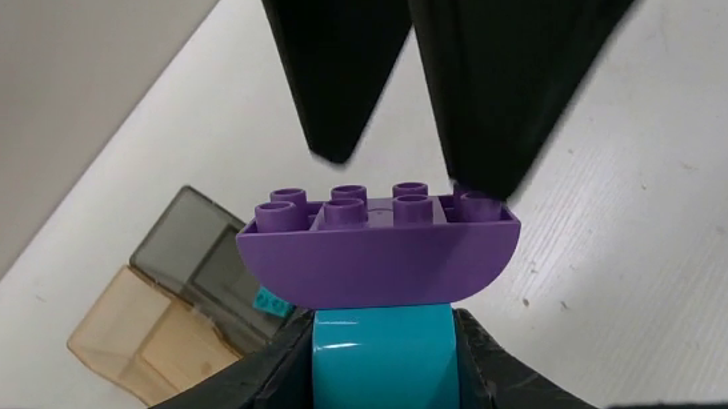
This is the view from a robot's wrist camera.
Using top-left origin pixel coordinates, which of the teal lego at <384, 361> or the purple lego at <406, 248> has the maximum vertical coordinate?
the teal lego
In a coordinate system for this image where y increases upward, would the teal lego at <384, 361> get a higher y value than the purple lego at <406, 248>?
no
